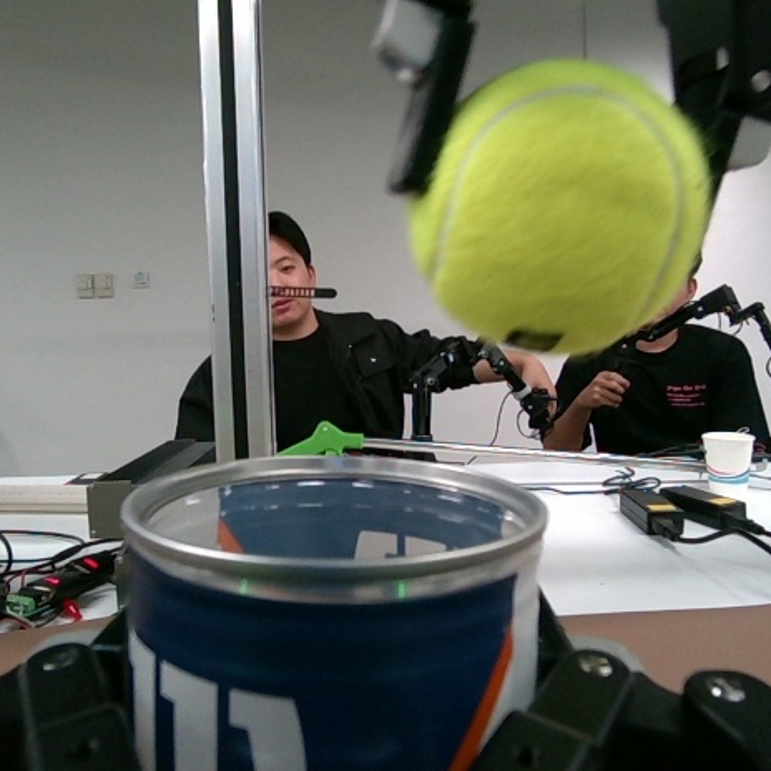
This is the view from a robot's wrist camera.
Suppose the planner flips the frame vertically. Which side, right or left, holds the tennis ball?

Right.

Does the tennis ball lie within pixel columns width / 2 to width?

Yes.

